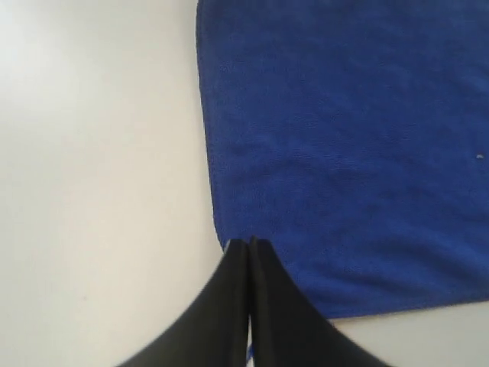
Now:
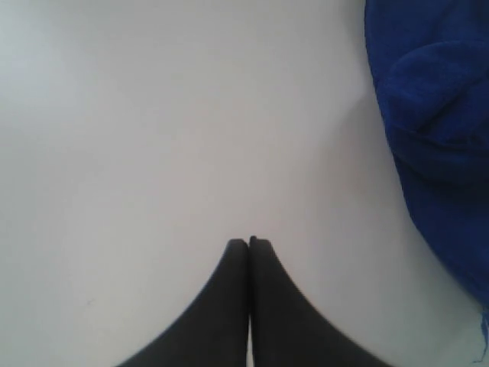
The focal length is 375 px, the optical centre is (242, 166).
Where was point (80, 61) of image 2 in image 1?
[73, 50]
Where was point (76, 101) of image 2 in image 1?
[69, 91]
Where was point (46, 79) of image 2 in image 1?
[38, 69]
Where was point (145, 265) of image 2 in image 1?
[141, 257]
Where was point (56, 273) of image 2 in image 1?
[51, 265]
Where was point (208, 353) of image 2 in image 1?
on the gripper
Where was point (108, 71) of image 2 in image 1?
[102, 60]
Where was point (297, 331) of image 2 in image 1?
on the gripper
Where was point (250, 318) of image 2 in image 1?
on the gripper
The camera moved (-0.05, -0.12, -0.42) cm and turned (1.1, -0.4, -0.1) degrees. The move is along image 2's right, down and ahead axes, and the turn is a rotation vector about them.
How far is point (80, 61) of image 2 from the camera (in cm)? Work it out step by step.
In image 1: (73, 50)
Lens distortion: small
Without the rotation = (73, 50) rotated by (-1.1, 0.4, 0.1) degrees = (77, 58)
Shift in x = 77 - 80 = -3 px, too small to triangulate
Depth: about 30.4 cm
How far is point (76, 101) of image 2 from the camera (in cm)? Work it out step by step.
In image 1: (69, 91)
Lens distortion: small
Without the rotation = (69, 91) rotated by (-1.1, 0.4, 0.1) degrees = (73, 98)
Shift in x = 73 - 76 = -3 px, too small to triangulate
Depth: about 29.4 cm
